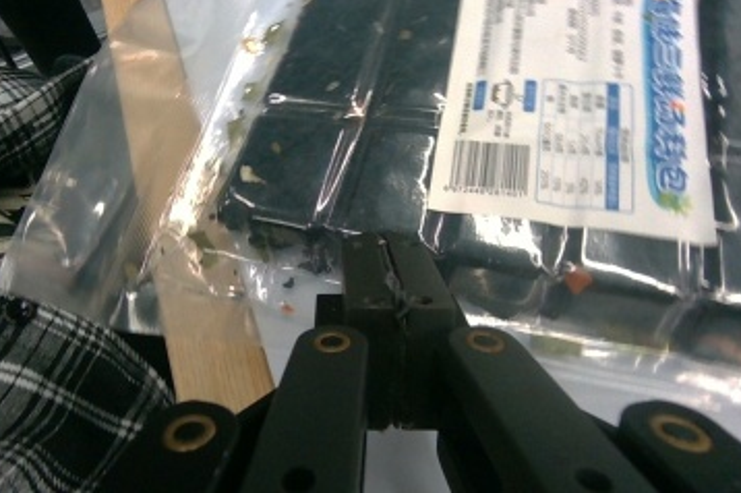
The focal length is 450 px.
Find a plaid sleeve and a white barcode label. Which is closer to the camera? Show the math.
Plaid sleeve: at (32, 394), depth: about 16.6 cm
White barcode label: at (489, 164), depth: about 11.7 cm
Compare the depths: 11.7 < 16.6
Closer: white barcode label
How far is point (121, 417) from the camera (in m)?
0.182
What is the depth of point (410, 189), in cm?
11.8
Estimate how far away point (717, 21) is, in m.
0.124
